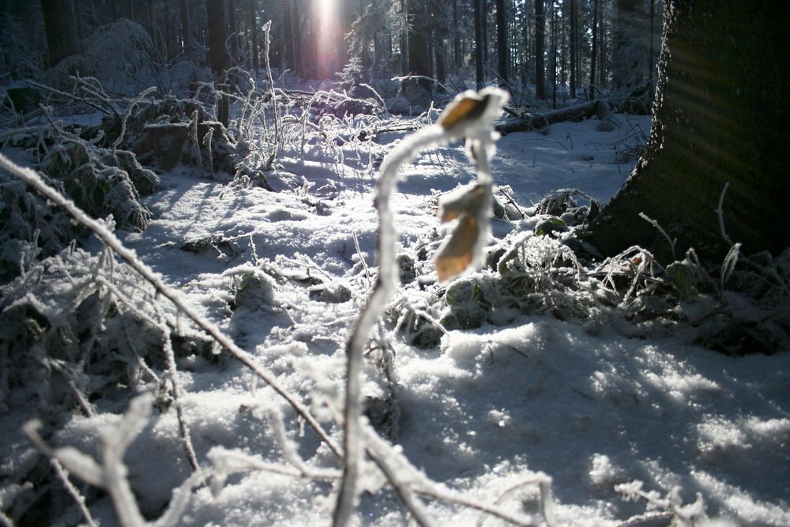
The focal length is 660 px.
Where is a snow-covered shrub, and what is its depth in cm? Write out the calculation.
Location: (100, 182)
Edges: (48, 150), (150, 212)
Size in the image = sqrt((150 - 48)^2 + (212 - 150)^2) = 119 px
True size ≈ 67.7 cm
Depth = focal length * true size / size in the image = 660 * 67.7 / 119 = 375.5 cm
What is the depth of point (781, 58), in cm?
287.3
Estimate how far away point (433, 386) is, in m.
2.60
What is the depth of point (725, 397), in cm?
252.3
